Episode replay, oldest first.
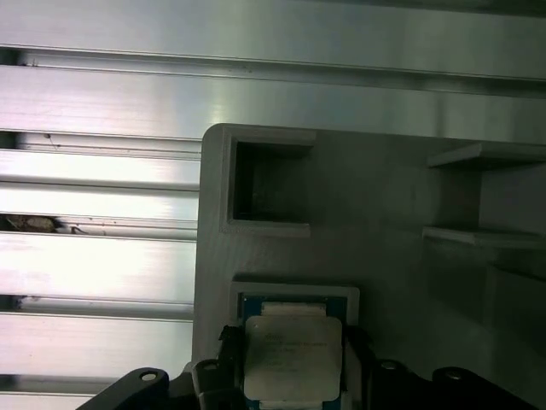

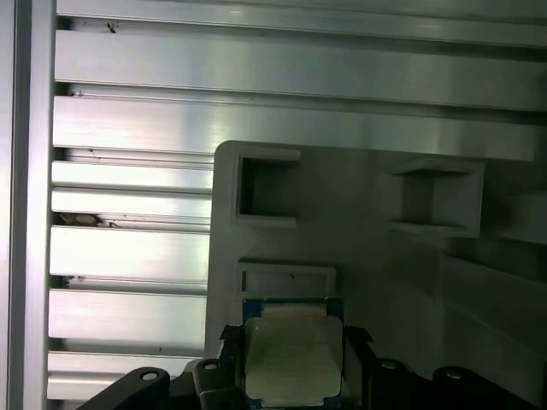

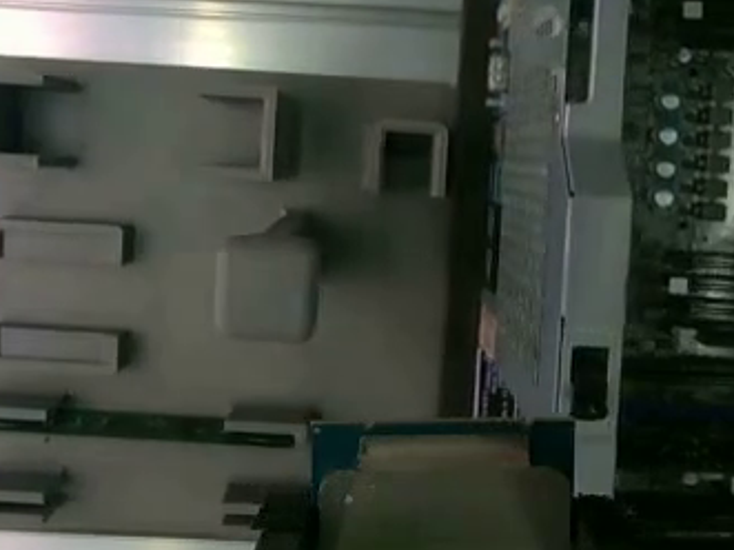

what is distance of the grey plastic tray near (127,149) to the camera 38.3 centimeters
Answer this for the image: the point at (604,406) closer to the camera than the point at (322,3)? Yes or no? Yes
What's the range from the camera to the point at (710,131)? 37.1 centimeters
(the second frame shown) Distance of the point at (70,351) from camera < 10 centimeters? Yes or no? No
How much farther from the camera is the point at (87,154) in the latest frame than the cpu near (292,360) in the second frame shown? 24.3 centimeters
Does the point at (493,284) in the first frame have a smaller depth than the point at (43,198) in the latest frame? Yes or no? Yes
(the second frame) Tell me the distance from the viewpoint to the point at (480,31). 21.0 centimeters
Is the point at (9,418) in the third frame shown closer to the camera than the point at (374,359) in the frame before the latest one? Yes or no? No
